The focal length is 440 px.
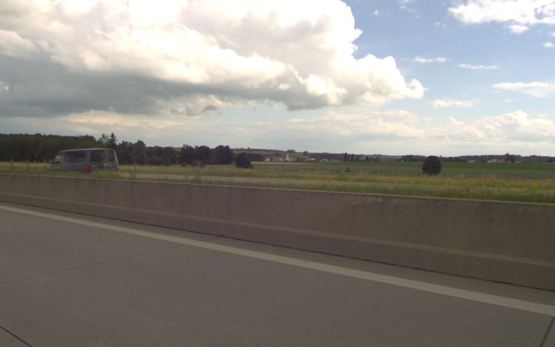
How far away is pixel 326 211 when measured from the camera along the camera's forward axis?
6793 mm

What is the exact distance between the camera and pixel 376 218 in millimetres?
6262

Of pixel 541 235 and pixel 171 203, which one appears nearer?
pixel 541 235

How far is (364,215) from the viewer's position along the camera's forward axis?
254 inches

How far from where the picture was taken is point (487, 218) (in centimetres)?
555

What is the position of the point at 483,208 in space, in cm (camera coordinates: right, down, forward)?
(246, 40, 557)

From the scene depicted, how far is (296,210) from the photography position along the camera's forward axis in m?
7.10

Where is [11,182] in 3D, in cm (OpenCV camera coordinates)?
(-871, 32, 1363)

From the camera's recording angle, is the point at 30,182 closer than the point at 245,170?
Yes

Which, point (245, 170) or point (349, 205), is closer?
point (349, 205)

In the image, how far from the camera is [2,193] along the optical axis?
13.9 m

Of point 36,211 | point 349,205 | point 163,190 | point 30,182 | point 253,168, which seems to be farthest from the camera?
point 253,168

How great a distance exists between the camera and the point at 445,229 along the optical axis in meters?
5.77

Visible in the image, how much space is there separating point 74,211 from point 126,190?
2237mm

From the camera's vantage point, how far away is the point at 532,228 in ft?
17.3

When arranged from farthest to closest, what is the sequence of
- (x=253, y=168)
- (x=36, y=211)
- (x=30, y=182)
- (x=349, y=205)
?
(x=253, y=168), (x=30, y=182), (x=36, y=211), (x=349, y=205)

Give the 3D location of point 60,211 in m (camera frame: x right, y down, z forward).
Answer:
(-5.81, 0.99, 11.31)

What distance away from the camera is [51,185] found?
11929 mm

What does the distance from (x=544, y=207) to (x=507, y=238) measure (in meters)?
0.51

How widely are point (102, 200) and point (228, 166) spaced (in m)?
28.7

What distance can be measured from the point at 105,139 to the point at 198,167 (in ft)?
9.80

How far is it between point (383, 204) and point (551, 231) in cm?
193

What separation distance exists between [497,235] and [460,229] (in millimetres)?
397
